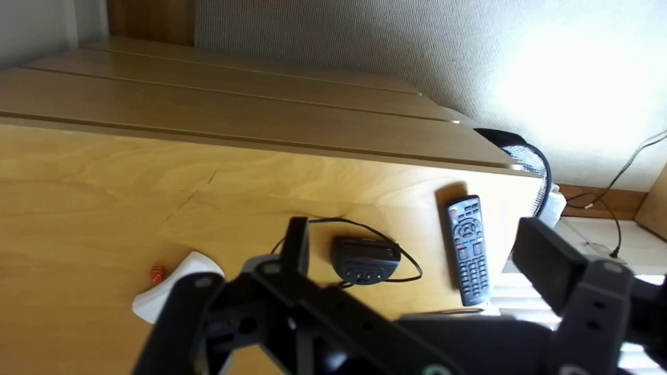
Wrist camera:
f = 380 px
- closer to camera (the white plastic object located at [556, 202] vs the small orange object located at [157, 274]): the small orange object
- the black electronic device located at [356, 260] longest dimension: 4 in
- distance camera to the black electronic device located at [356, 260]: 21 in
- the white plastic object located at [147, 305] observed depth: 21 in
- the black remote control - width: 2 in
